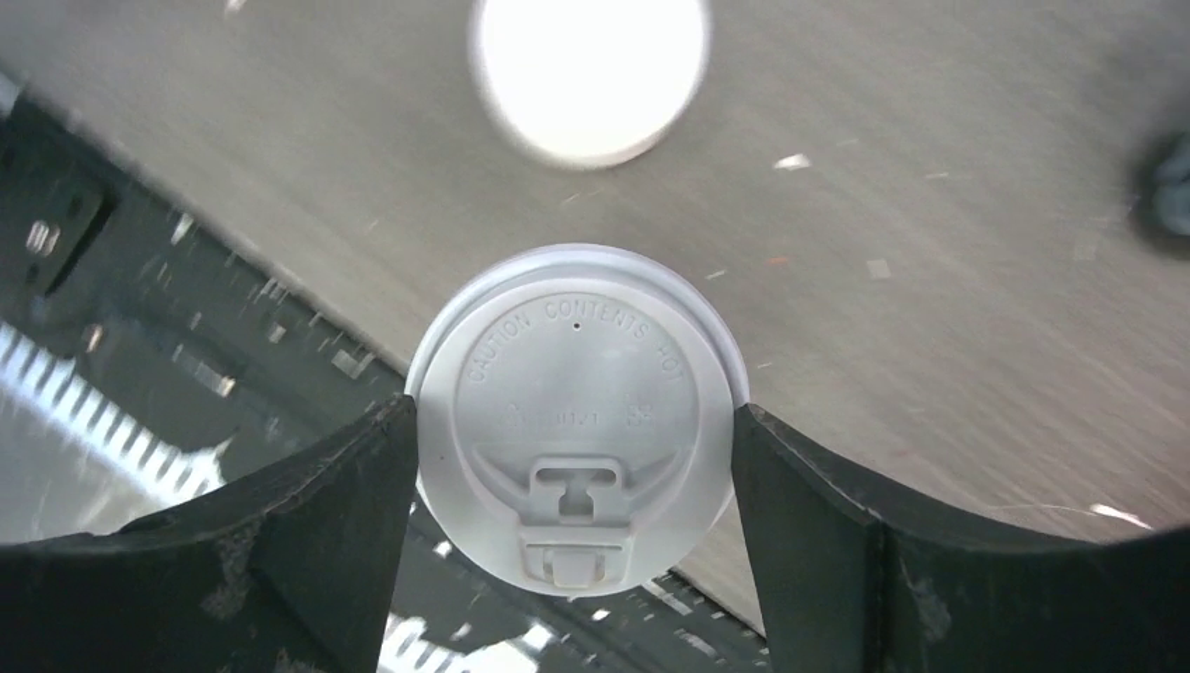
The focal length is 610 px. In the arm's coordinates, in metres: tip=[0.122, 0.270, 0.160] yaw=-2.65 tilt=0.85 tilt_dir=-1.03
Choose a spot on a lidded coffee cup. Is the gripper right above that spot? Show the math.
Lidded coffee cup: at (576, 407)
Where the gripper would land: (575, 417)
Offset right in the image ≈ 0.001 m
Offset up in the image ≈ 0.003 m
Image right, in the arm's axes = (cos(yaw), sin(yaw)) = (cos(-2.65), sin(-2.65)) = (-0.882, -0.472)
Image up, in the arm's axes = (-sin(yaw), cos(yaw)) = (0.472, -0.882)
Move = offset right · image right + offset up · image up = 0.001 · (-0.882, -0.472) + 0.003 · (0.472, -0.882) = (0.001, -0.003) m
New position = tip + move = (0.122, 0.270) + (0.001, -0.003) = (0.123, 0.267) m
Distance to move = √(0.001² + (-0.003)²) = 0.003 m
Lined up (within 0.02 m)? 0.003 < 0.02, so yes
